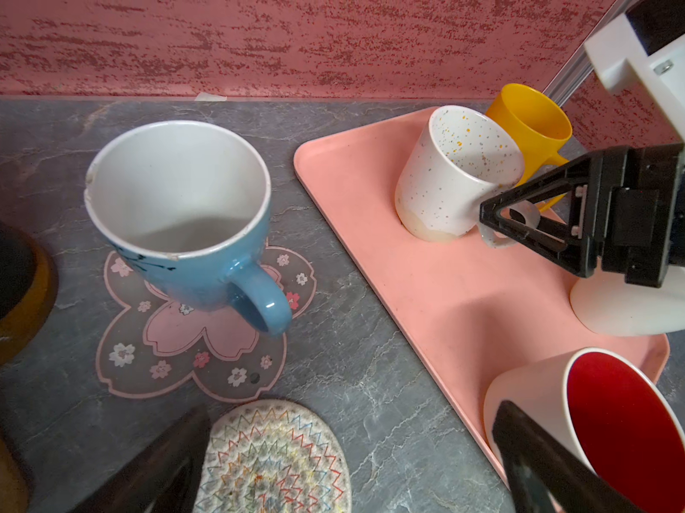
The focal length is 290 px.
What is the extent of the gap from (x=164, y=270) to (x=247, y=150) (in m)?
0.07

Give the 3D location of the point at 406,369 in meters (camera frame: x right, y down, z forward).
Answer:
(0.053, 0.086, 0.236)

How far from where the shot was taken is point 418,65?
41.6cm

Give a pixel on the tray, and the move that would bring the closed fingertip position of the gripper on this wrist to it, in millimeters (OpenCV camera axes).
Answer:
(388,249), offset (43, -57, 190)

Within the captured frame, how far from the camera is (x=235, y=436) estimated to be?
0.609ft

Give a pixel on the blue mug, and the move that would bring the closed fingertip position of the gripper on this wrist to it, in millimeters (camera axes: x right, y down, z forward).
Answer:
(180, 212), offset (-109, -77, 101)

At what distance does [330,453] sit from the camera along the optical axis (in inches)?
7.54

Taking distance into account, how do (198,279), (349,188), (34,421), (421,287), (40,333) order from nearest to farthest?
(198,279) < (34,421) < (40,333) < (421,287) < (349,188)

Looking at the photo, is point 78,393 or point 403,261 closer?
point 78,393

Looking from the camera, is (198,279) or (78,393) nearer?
(198,279)

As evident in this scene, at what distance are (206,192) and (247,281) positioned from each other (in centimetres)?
8.1

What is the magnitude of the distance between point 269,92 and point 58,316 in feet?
1.02

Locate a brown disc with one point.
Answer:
(43,298)

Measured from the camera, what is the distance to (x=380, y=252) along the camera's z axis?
281 millimetres

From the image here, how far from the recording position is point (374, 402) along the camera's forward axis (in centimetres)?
21.9

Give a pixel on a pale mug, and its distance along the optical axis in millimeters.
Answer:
(638, 306), 242 millimeters

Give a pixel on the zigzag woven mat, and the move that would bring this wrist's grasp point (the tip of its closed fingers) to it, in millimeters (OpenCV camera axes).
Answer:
(272, 458), offset (-46, 68, 90)

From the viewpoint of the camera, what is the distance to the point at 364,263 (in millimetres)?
270

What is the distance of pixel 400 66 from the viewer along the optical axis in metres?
0.41

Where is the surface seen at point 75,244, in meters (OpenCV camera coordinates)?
(-0.202, -0.009, 0.227)

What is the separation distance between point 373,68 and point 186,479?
0.45m

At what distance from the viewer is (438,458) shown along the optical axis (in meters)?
0.21

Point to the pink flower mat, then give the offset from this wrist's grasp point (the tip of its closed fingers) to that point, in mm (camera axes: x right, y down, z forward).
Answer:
(193, 355), offset (-105, 14, 111)
